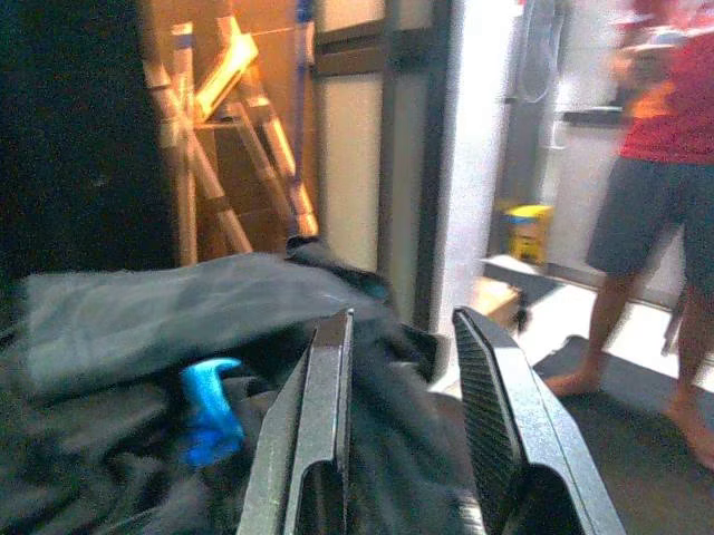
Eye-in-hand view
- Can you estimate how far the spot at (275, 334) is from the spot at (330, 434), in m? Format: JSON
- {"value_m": 0.164}
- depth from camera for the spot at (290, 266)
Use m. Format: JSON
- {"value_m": 0.313}
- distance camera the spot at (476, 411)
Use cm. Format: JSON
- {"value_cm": 8.8}
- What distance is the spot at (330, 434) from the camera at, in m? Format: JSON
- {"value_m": 0.070}
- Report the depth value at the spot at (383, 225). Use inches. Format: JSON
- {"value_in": 37.7}
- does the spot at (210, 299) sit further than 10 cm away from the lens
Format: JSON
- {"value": true}
